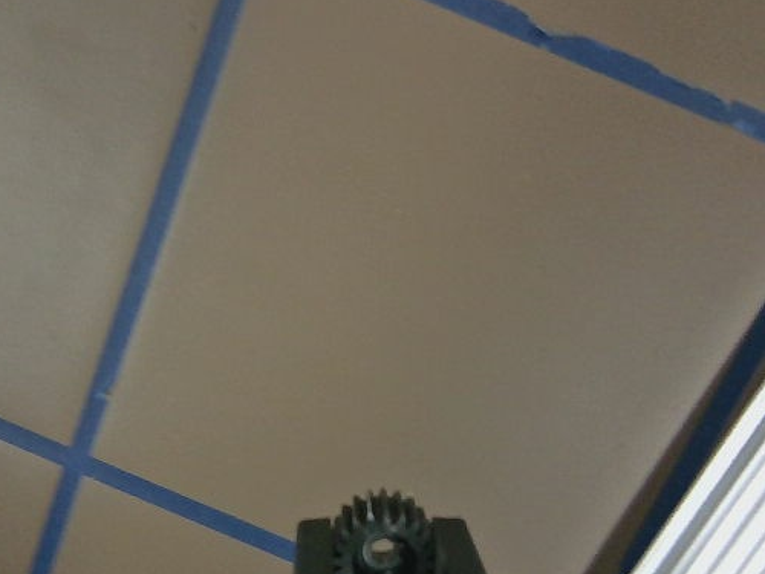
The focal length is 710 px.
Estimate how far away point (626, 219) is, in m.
0.277
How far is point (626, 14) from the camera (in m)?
0.261
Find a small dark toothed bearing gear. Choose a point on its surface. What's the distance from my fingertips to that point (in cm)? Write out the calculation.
Where the fingertips would meet: pixel (381, 565), depth ≈ 16.0 cm
Small dark toothed bearing gear: pixel (381, 534), depth ≈ 14.4 cm
Forward = object depth − fingertip depth = 14.4 − 16.0 = -1.6 cm
Right of the fingertips ≈ -0.1 cm
Down from the fingertips ≈ -1.2 cm
Total distance = √(forward² + right² + down²) = √((-1.6)² + (-0.1)² + (-1.2)²) = 2.0 cm
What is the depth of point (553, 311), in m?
0.288
